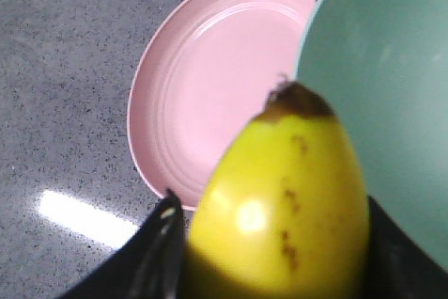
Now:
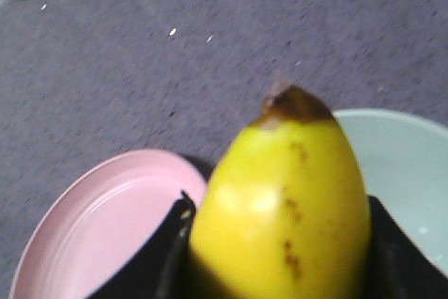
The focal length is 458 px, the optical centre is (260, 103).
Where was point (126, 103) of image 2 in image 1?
out of view
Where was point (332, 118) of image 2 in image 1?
moved
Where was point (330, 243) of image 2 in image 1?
moved
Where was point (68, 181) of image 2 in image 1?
[165, 17]
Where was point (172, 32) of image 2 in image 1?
out of view
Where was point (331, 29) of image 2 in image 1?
out of view
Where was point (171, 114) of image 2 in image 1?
out of view
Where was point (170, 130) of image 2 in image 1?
out of view
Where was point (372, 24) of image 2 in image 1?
out of view
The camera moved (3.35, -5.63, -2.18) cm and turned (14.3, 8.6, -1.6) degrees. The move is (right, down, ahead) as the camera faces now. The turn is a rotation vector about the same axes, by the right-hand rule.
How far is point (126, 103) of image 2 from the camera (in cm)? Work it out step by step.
Match in image 1: out of view, so can't triangulate
Depth: about 51.4 cm
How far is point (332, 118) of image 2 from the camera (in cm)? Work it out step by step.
Match in image 1: it moved, so can't triangulate
Depth: about 9.6 cm
